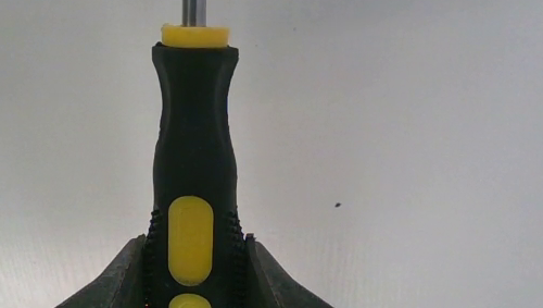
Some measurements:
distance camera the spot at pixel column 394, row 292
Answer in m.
Depth: 0.264 m.
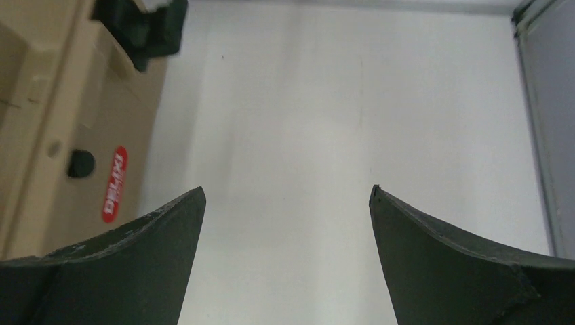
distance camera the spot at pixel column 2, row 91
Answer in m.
Depth: 0.368 m.
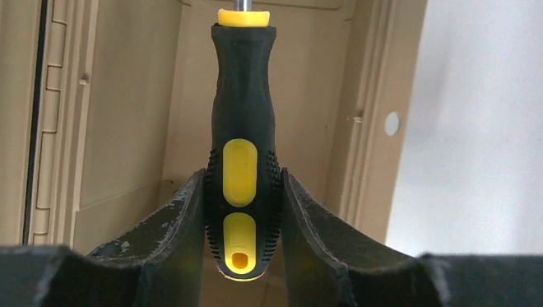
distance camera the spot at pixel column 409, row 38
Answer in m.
Depth: 0.220 m.
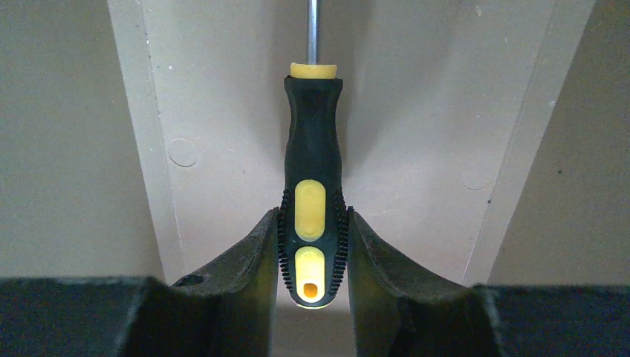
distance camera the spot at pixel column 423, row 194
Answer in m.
Depth: 0.167 m.
